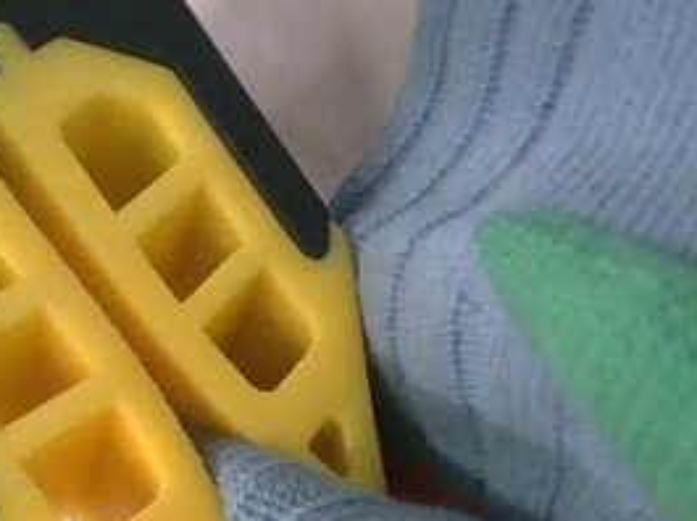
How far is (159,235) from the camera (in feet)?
0.358

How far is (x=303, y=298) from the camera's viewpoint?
11.4 centimetres

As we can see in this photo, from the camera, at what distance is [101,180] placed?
0.368 ft

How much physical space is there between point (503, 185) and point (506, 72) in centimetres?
1.4

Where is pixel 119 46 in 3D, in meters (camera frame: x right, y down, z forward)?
(-0.023, -0.022, 0.110)

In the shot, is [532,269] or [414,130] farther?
[414,130]

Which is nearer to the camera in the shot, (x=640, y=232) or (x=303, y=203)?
(x=640, y=232)

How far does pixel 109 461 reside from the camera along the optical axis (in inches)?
4.03

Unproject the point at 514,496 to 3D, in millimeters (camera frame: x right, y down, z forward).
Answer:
(17, 23, 101)

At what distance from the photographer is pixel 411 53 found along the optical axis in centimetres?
13.2

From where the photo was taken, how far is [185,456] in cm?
10.1

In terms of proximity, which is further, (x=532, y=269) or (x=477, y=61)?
(x=477, y=61)

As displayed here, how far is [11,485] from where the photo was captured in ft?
0.306

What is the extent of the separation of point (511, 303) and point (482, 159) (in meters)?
0.024

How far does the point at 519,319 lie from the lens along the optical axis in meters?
0.096

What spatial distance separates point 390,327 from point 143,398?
1.12 inches

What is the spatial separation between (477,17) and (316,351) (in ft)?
0.143

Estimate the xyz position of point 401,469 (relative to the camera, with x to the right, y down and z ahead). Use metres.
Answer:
(0.006, 0.024, 0.117)

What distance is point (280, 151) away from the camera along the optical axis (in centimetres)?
11.7

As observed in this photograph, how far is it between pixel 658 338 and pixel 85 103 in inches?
2.42
